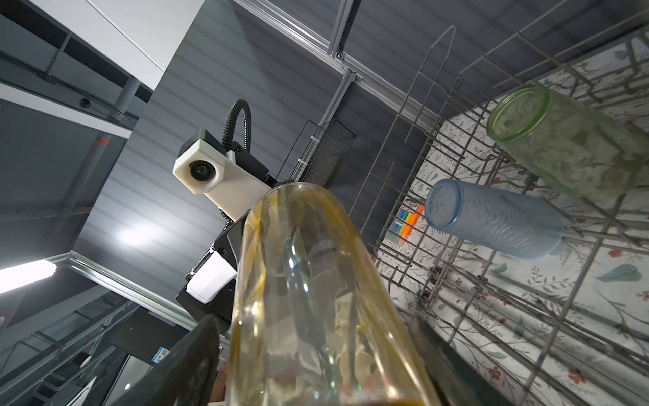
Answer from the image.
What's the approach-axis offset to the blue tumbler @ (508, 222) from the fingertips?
Estimated 17.4 centimetres.
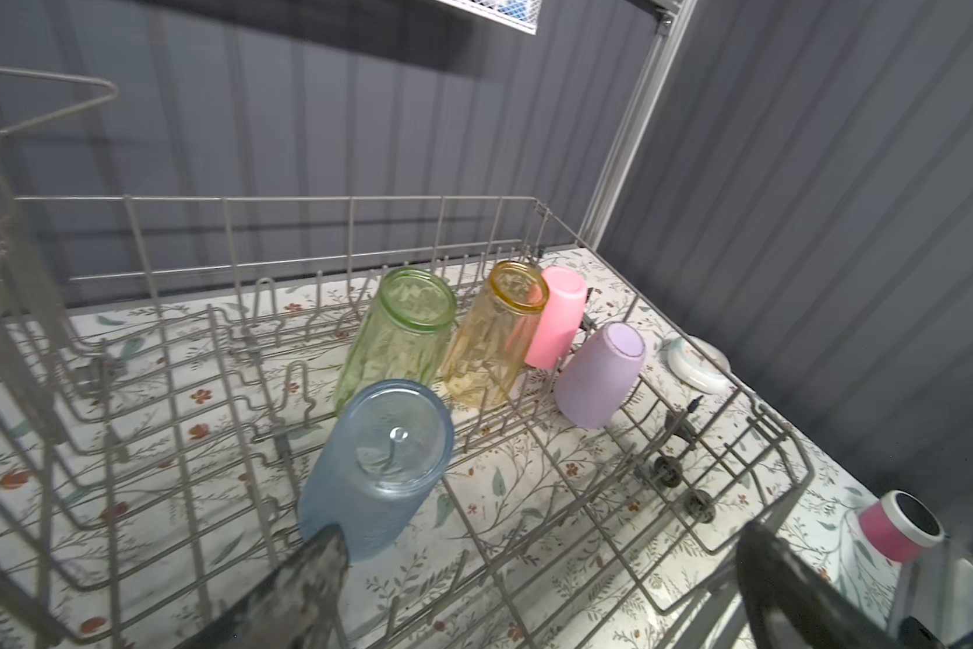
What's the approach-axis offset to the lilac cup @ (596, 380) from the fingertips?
Estimated 28.1 centimetres.
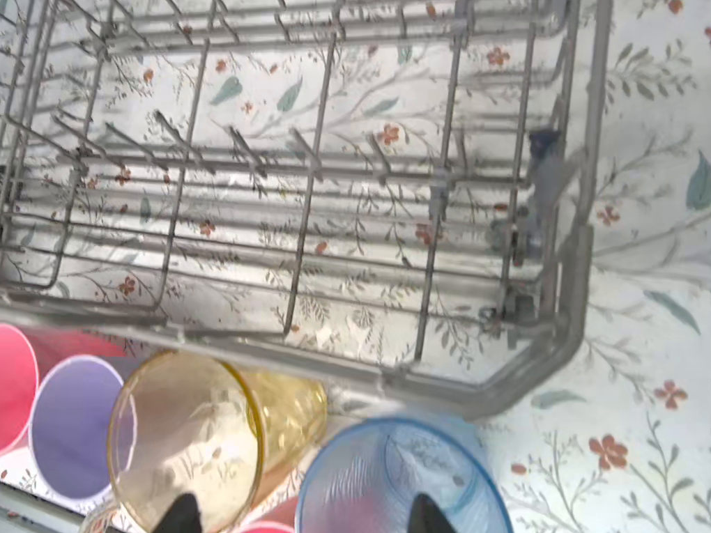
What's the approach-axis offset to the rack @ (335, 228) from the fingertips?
Estimated 26.2 centimetres.
